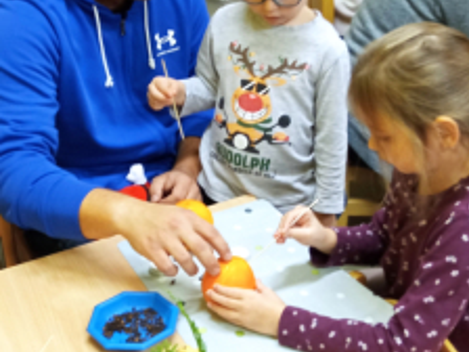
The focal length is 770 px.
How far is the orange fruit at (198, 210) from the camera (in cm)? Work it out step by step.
Edge pixels: (176, 202), (213, 222)
Actual size ≈ 7.0 cm
Size in the image = sqrt((213 - 176)^2 + (222 - 202)^2) = 42 px
Depth = focal length * actual size / size in the image = 770 * 7.0 / 42 = 128.3 cm
